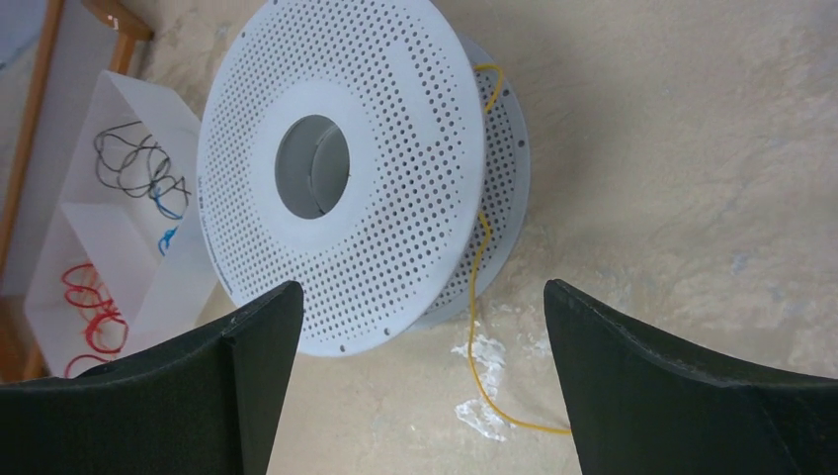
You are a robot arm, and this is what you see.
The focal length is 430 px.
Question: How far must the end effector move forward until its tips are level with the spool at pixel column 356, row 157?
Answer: About 8.1 cm

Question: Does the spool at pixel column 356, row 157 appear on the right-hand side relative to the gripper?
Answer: No

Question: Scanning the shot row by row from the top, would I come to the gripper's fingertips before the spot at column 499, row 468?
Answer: Yes

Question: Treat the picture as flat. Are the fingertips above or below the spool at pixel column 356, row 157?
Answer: Below

